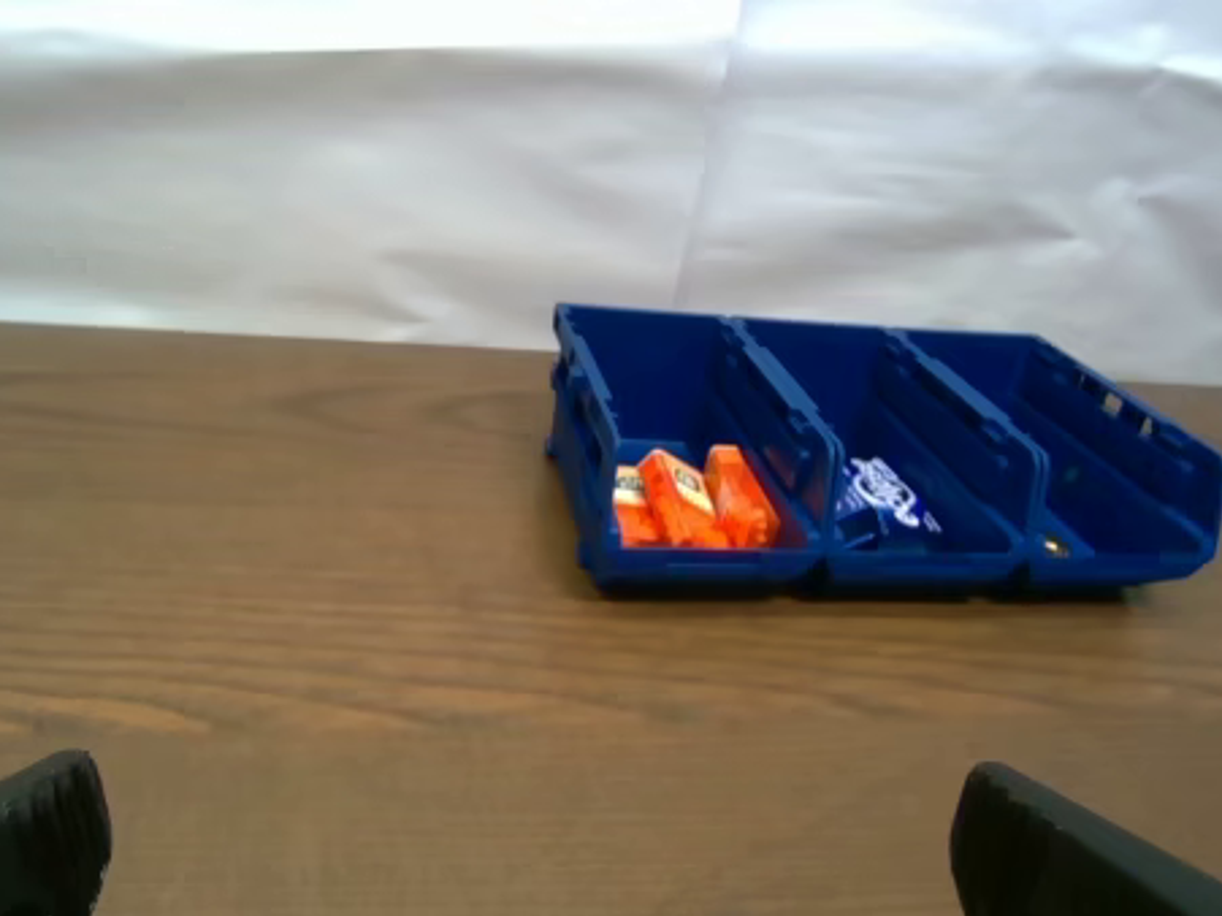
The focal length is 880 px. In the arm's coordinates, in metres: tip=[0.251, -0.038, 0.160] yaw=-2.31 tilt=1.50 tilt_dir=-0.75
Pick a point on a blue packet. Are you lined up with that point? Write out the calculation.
Blue packet: at (884, 513)
Spot straight below the gripper: below the picture
Gap right in the picture ≈ 0.185 m
Gap up in the picture ≈ 0.296 m
Picture right, in the arm's axes = (cos(yaw), sin(yaw)) = (cos(-2.31), sin(-2.31)) = (-0.674, -0.739)
Picture up, in the arm's axes = (-sin(yaw), cos(yaw)) = (0.739, -0.674)
Move = gap right × picture right + gap up × picture up = 0.185 × (-0.674, -0.739) + 0.296 × (0.739, -0.674) = (0.094, -0.336) m
Target = tip + move = (0.251, -0.038) + (0.094, -0.336) = (0.345, -0.374) m
Distance to move = √(0.094² + (-0.336)²) = 0.349 m
Lined up (within 0.02 m)? 0.349 ≥ 0.02, so no
